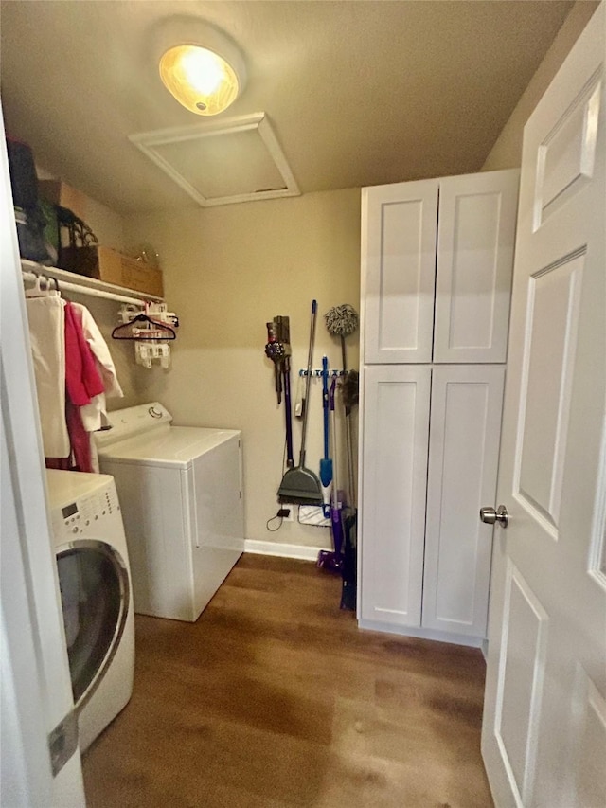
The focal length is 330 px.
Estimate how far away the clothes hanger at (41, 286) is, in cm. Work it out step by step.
Opposite edges: (23, 283), (58, 283)
Physical size ≈ 14.7 cm
Size in the image = 58 − 23 = 35 px
Depth = focal length × physical size / size in the image = 330 × 14.7 / 35 = 138.6 cm
